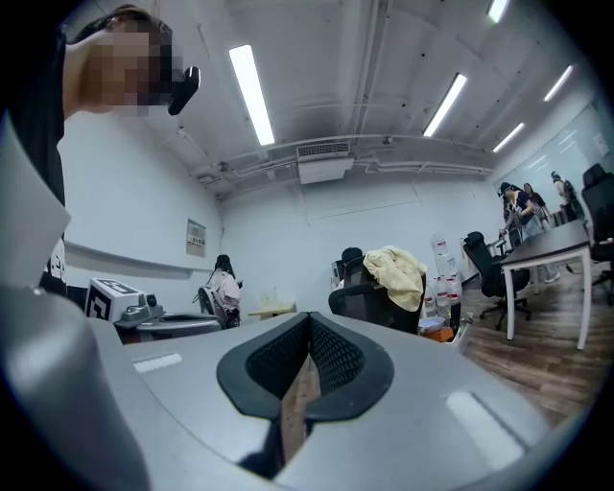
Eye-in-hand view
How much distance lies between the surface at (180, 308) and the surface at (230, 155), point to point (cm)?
252.4cm
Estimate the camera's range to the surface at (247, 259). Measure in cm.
262.3cm
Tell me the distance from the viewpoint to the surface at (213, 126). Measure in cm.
152.0cm
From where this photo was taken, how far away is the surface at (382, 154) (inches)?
107.0in
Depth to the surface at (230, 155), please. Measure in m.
2.135m
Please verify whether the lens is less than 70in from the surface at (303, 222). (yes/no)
No
